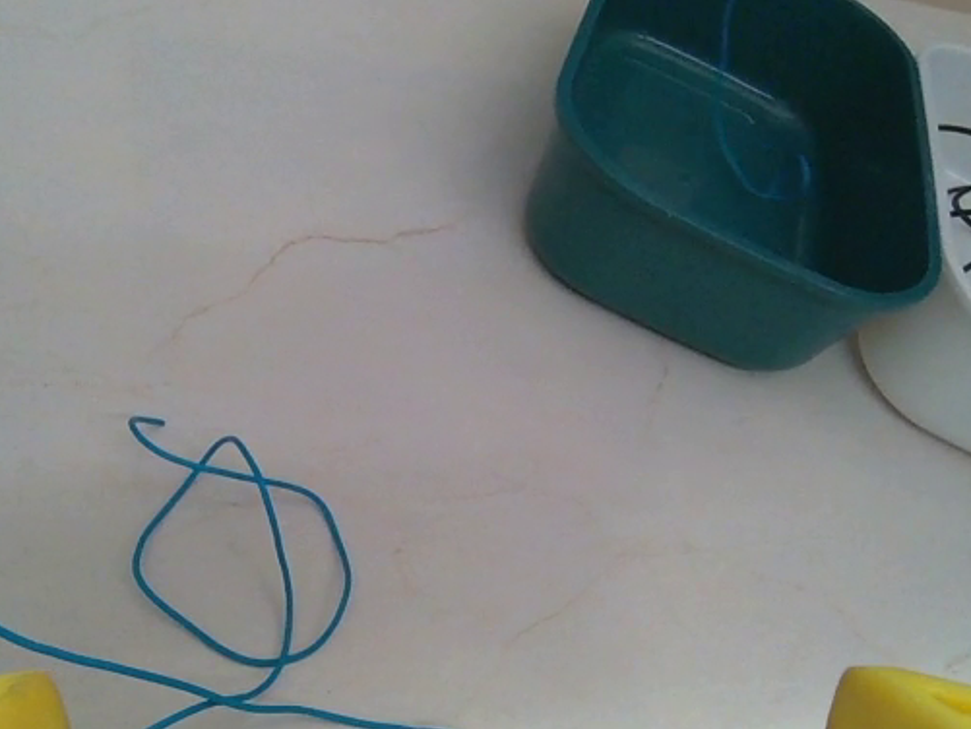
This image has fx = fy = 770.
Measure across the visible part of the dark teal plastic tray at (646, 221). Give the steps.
Physical size: about 16.3 cm
Opposite edges: (560, 76), (939, 245)
Size in pixels = sqrt((939 - 560)^2 + (245 - 76)^2) = 415 px
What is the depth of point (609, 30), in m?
0.42
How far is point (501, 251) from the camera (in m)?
0.32
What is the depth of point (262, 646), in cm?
21.2
